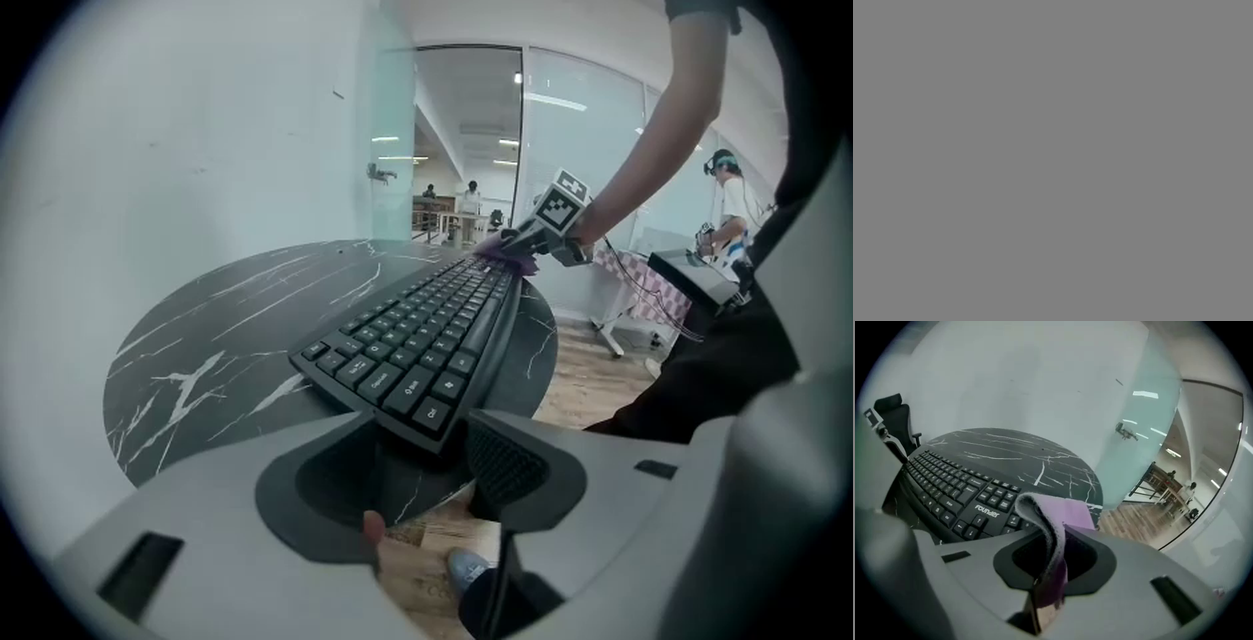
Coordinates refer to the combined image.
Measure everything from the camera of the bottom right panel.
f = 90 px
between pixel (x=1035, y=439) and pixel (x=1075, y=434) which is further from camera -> pixel (x=1075, y=434)
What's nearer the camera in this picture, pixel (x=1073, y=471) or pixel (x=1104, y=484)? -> pixel (x=1073, y=471)
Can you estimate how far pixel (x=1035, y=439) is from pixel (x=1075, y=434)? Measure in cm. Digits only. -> 35.3
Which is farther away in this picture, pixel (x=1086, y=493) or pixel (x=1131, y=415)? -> pixel (x=1131, y=415)
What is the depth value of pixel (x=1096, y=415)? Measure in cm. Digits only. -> 64.9
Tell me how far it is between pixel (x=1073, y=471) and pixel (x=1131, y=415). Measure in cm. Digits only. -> 91.5
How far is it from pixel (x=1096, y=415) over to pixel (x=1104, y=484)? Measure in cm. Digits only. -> 67.6
